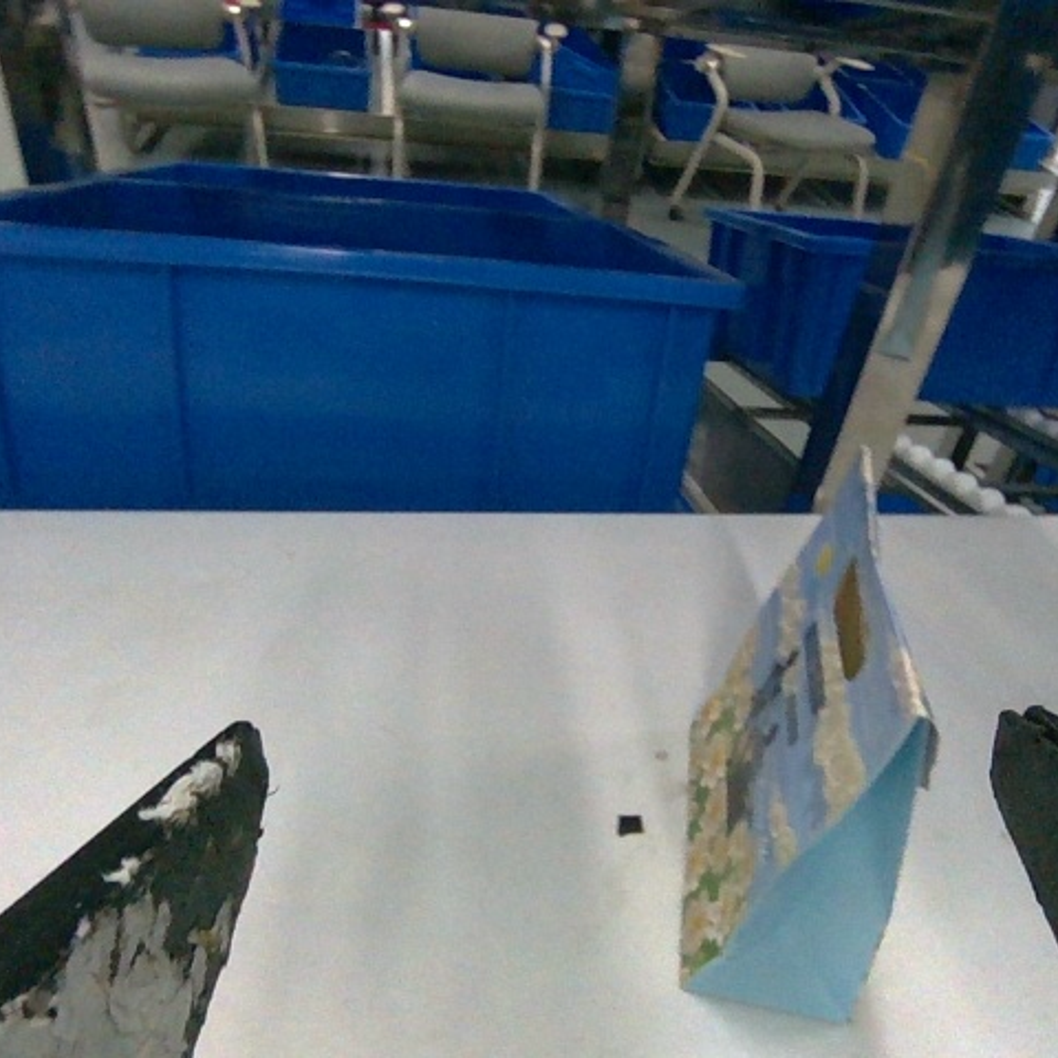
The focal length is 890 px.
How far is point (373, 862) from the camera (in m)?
0.329
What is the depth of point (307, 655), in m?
0.414
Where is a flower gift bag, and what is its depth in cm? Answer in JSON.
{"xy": [814, 739], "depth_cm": 26.8}
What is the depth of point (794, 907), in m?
0.263
